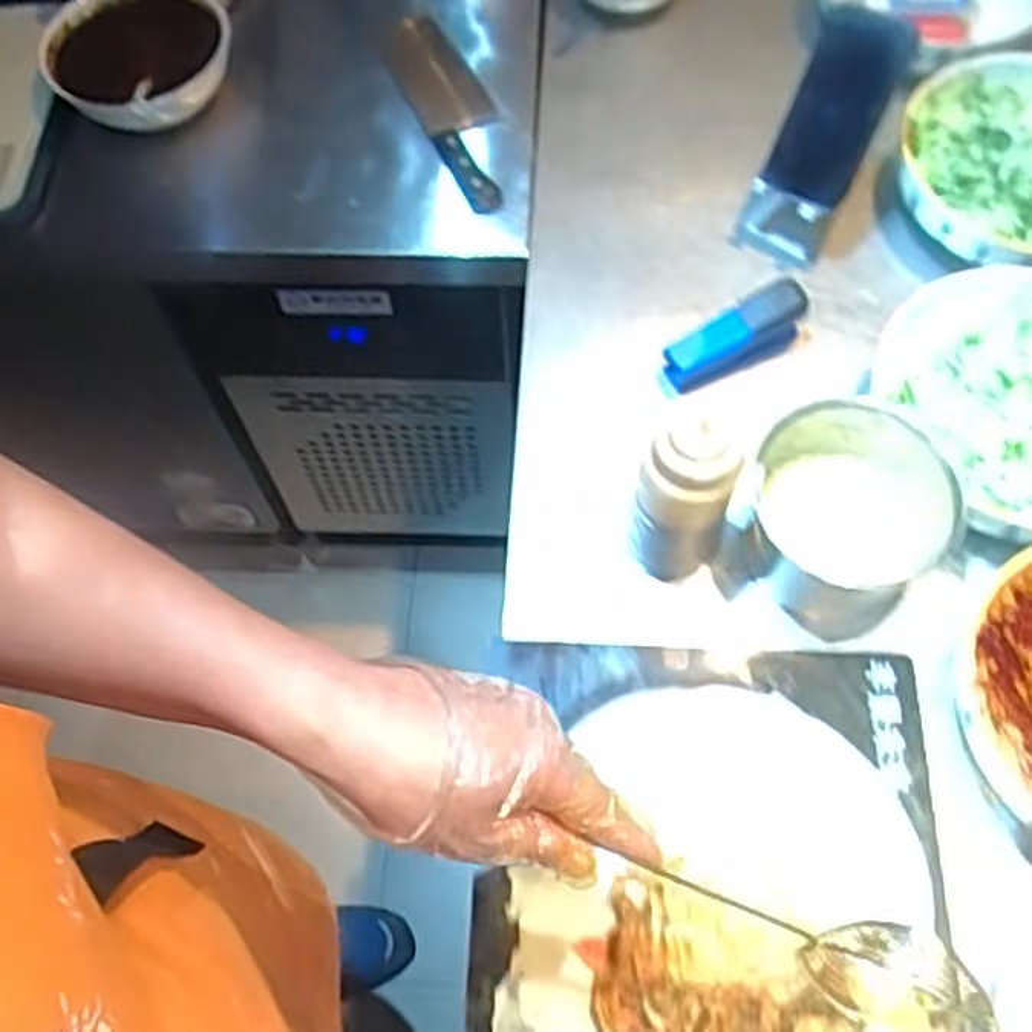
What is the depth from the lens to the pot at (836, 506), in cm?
73.0
